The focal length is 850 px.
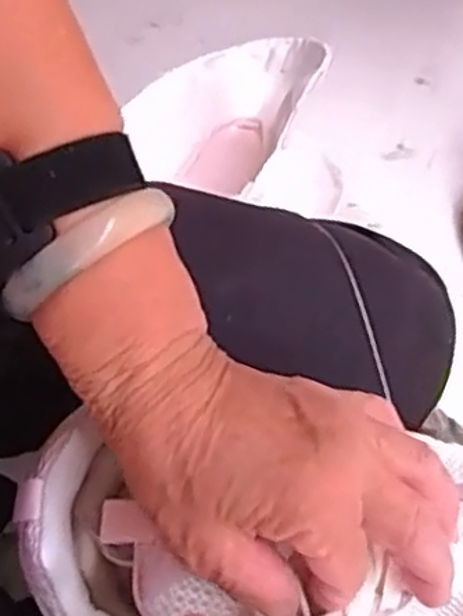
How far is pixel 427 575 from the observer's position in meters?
0.303

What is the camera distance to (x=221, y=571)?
28.4cm

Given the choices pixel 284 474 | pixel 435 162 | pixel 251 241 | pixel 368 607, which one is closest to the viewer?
pixel 284 474

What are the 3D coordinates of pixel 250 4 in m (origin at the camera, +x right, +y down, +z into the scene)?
(0.022, -0.347, 0.948)

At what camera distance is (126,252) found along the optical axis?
27.6cm

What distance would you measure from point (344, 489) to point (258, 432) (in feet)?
0.106

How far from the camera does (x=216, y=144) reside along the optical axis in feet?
2.001

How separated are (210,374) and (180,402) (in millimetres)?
17

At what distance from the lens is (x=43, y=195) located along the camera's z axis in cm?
26.8

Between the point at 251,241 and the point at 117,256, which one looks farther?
the point at 251,241

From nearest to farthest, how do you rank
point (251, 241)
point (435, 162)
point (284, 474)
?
point (284, 474)
point (251, 241)
point (435, 162)

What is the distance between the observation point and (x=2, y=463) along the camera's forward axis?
0.459 metres

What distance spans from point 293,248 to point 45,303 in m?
0.155

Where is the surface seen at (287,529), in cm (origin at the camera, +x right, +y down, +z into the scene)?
(1.8, 6.9, 27.0)

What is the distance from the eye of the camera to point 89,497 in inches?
14.11

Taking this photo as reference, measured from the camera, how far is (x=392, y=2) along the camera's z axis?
3.153 feet

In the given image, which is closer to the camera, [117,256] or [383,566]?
[117,256]

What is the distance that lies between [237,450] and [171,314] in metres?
0.050

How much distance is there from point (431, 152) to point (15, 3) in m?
0.723

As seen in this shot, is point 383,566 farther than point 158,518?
Yes

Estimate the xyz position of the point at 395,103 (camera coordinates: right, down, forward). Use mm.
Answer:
(184, -229, 932)

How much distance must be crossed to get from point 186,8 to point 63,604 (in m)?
0.772

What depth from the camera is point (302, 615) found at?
1.022 feet
